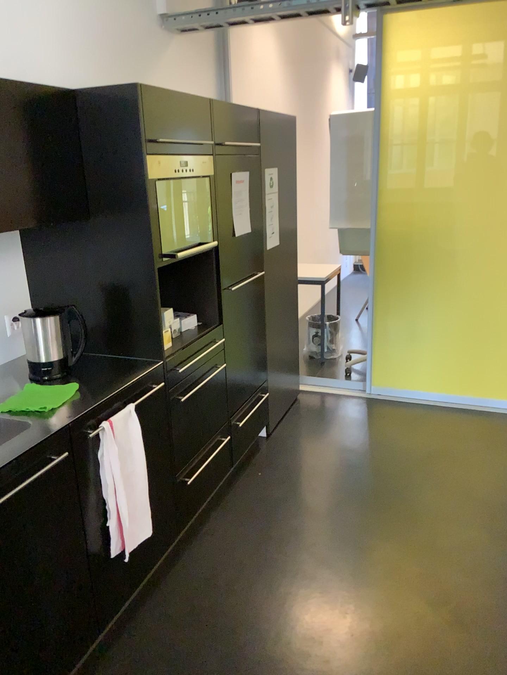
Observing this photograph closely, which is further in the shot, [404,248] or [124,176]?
[404,248]

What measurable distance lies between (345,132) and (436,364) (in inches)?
69.2

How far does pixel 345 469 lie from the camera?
3029 mm

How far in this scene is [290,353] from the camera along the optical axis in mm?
3777

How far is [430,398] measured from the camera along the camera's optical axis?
3.86 m

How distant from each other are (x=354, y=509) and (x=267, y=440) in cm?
81

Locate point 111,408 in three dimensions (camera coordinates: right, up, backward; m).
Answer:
(-0.47, -0.26, -1.87)

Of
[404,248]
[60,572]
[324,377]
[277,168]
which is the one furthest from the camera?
[324,377]

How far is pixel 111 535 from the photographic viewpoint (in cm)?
189

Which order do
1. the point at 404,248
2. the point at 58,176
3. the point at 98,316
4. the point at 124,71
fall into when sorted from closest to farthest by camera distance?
1. the point at 58,176
2. the point at 98,316
3. the point at 124,71
4. the point at 404,248

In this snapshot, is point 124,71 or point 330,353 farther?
point 330,353

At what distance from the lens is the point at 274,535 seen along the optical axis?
2506 mm

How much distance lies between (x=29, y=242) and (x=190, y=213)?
65cm

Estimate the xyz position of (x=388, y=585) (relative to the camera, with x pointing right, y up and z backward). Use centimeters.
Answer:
(53, -100, -219)

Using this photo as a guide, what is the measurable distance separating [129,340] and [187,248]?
1.56ft

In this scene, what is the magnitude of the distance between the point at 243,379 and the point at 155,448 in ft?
3.25

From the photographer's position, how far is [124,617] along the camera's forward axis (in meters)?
2.06

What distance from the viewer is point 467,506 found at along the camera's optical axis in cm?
265

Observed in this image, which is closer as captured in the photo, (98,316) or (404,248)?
(98,316)

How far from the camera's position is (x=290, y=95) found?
4.39m

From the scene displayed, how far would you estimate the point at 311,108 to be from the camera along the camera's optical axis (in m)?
4.30

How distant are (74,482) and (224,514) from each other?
1.15 m

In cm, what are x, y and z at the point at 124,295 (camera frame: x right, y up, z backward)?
(-49, 13, -212)
